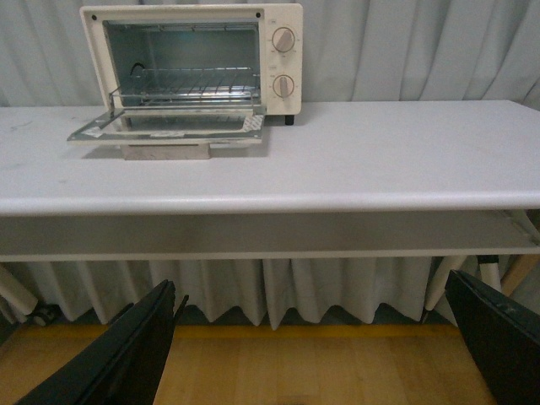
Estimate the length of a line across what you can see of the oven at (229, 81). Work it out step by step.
True size ≈ 39.8 cm
Edge pixels: (99, 83), (301, 80)
Size in pixels = √((301 − 99)² + (83 − 80)²) = 202 px
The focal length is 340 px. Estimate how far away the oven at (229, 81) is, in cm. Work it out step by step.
Distance = focal length × true size / size in pixels = 340 × 39.8 / 202 = 67.0 cm
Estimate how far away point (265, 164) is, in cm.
51.7
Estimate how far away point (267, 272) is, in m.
0.909
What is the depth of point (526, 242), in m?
0.564
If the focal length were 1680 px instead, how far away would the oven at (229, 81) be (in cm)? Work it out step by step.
Distance = focal length × true size / size in pixels = 1680 × 39.8 / 202 = 331.0 cm
